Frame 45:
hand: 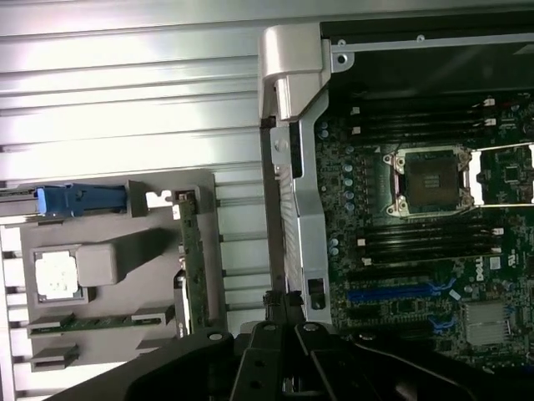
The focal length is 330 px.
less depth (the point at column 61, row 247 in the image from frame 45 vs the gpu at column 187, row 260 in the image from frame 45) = the gpu at column 187, row 260 in the image from frame 45
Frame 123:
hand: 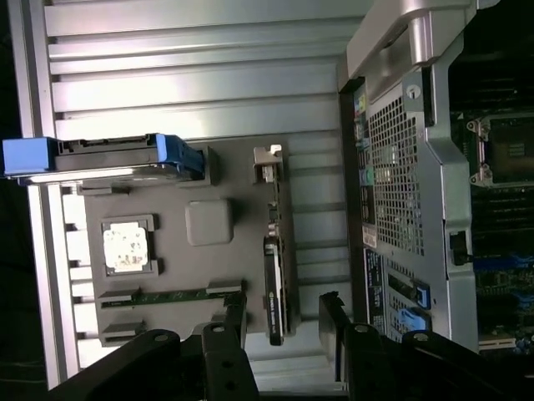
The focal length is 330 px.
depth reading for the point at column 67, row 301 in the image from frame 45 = 35.3 cm
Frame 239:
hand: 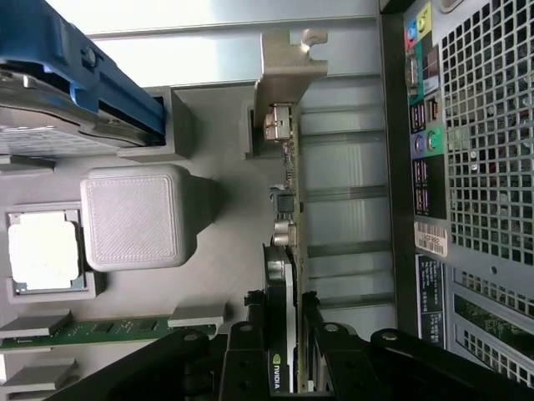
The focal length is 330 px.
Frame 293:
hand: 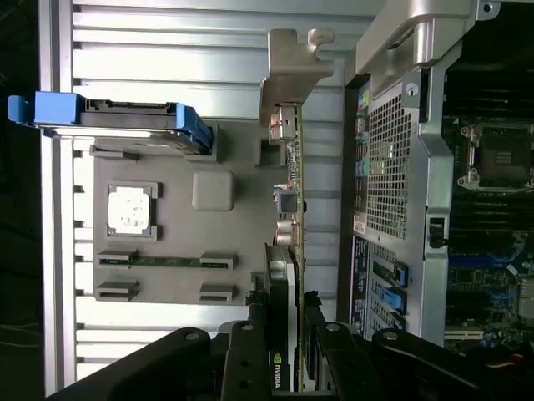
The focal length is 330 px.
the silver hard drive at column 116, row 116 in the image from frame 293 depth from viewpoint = 21.6 cm
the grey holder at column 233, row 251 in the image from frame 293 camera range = 37.8 cm
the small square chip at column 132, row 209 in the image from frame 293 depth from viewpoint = 35.4 cm
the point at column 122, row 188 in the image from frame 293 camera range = 35.4 cm
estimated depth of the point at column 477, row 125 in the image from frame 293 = 36.0 cm
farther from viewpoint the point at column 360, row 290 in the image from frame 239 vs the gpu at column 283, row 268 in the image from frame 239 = the point at column 360, row 290 in the image from frame 239
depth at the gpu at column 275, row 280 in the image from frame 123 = 27.9 cm
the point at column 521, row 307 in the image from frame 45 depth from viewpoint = 36.4 cm
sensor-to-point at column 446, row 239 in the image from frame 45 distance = 35.7 cm
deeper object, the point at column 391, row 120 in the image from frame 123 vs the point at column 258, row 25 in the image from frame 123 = the point at column 258, row 25 in the image from frame 123
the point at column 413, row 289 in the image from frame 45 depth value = 35.8 cm
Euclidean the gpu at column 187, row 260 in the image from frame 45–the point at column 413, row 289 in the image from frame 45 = 24.5 cm
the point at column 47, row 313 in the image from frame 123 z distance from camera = 35.9 cm
